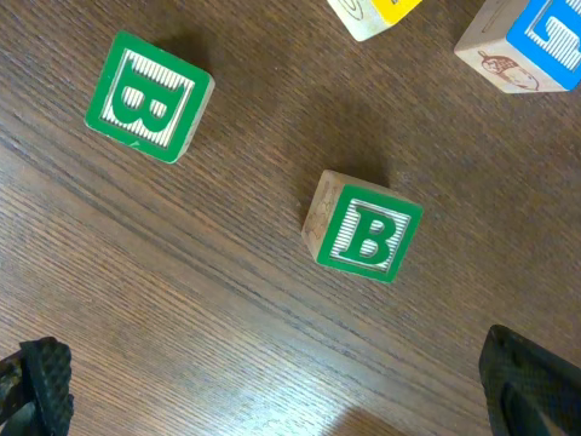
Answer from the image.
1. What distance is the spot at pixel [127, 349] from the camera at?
About 17.0 centimetres
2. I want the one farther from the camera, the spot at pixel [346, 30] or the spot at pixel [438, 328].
The spot at pixel [438, 328]
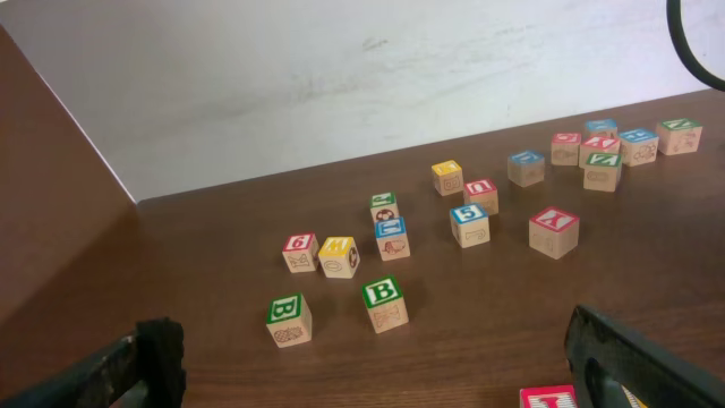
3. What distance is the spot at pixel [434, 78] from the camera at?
About 56.0 centimetres
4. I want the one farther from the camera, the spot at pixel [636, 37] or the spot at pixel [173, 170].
The spot at pixel [173, 170]
